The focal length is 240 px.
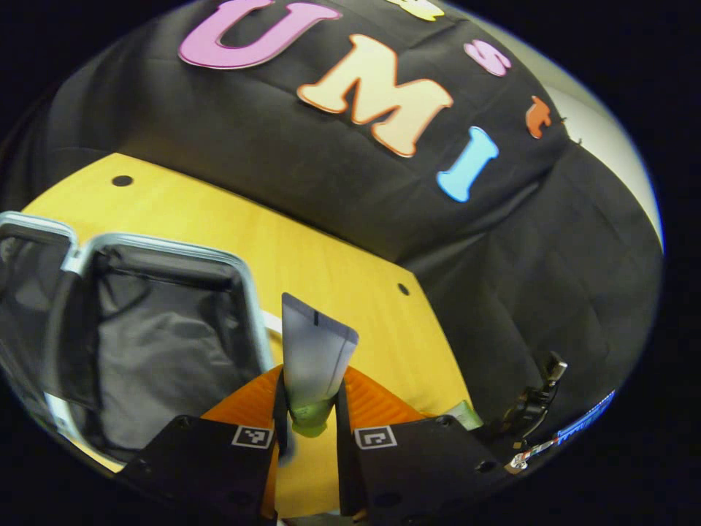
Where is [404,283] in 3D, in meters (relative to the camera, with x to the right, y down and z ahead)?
(0.186, 0.080, 0.787)

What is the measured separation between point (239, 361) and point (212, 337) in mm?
52

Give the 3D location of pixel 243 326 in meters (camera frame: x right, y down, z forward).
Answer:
(-0.134, 0.093, 0.265)

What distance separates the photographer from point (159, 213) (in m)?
0.347

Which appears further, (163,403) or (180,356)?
(180,356)

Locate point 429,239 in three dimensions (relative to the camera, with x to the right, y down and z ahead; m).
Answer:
(0.280, -0.091, 0.786)

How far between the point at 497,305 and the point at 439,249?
0.372m

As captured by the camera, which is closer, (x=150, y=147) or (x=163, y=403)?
(x=163, y=403)

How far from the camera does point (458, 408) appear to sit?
262mm

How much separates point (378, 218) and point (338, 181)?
18.0 centimetres

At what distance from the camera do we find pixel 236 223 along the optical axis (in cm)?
47.9

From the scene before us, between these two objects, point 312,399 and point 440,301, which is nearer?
point 312,399

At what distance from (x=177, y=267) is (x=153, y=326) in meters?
0.096

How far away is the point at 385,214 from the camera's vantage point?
0.668m

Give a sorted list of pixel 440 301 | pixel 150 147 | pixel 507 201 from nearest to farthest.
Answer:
pixel 150 147 < pixel 507 201 < pixel 440 301

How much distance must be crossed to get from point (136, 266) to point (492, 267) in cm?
112.3

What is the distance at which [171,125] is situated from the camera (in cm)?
33.0

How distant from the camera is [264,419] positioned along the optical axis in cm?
6.8

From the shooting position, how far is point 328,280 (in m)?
0.541

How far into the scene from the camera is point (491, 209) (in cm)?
76.9

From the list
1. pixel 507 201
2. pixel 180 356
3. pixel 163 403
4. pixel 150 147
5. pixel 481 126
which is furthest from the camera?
pixel 507 201

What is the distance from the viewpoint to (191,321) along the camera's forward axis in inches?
9.60

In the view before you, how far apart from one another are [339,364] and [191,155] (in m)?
0.599
